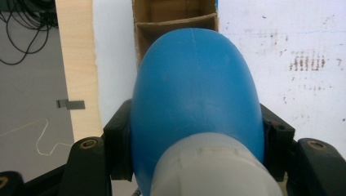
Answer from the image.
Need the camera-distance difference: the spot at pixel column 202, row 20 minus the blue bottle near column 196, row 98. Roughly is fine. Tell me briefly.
The spot at pixel column 202, row 20 sits 6 in further back.
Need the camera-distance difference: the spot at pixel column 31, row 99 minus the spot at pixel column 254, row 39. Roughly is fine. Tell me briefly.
The spot at pixel column 31, row 99 sits 29 in further back.
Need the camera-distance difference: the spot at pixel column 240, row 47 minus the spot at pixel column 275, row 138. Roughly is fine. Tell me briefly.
The spot at pixel column 240, row 47 sits 12 in further back.
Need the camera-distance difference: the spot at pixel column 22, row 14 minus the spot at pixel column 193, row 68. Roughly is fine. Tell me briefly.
The spot at pixel column 22, row 14 sits 36 in further back.
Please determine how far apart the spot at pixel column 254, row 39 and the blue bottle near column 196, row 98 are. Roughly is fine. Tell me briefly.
Estimated: 14 in.
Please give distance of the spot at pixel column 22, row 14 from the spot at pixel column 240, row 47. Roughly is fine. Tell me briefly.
roughly 49 in
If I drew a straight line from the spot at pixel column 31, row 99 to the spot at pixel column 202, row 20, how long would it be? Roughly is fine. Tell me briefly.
About 51 in apart.
